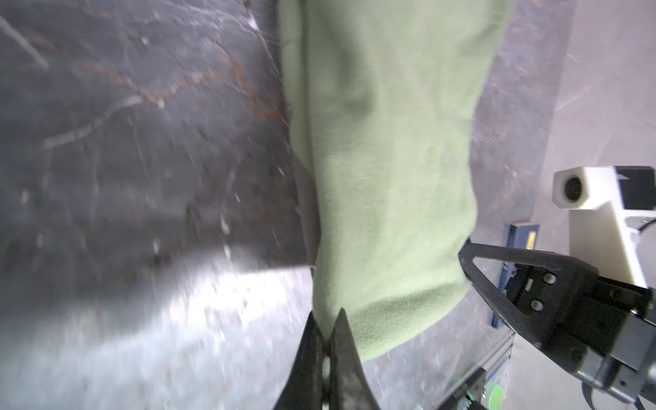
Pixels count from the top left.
point (174, 49) range from camera	9.5 centimeters
distance camera to point (124, 243)	9.3 centimeters
viewer distance to point (242, 266)	12.4 centimeters
point (57, 164) distance from viewpoint	8.0 centimeters
camera-to-point (151, 280) distance	10.0 centimeters
